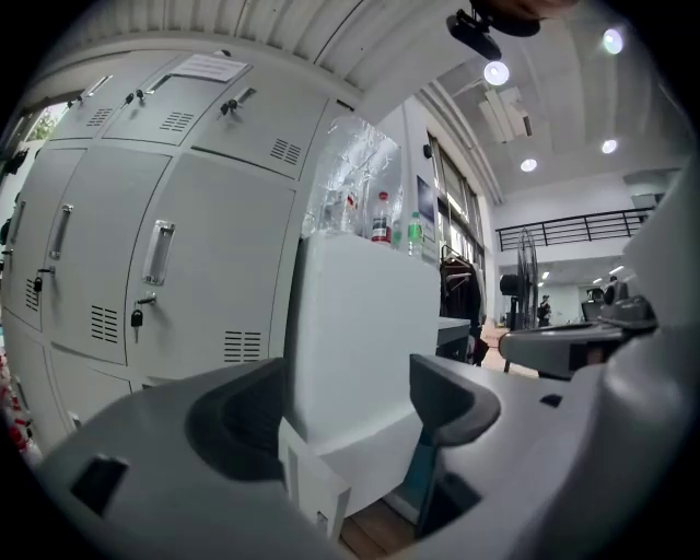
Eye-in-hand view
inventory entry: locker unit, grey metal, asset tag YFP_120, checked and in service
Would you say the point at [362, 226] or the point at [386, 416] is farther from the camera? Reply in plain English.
Looks like the point at [362, 226].

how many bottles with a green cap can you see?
just one

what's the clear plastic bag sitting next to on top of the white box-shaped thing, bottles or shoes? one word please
bottles

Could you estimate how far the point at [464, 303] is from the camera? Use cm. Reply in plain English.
The depth is 150.7 centimetres.

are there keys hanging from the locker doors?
yes, several of the locker doors have keys hanging from their locks.

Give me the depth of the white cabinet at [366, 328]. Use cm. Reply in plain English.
I'd say 37.0 centimetres.

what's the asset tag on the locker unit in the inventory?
the asset tag is YFP_120.

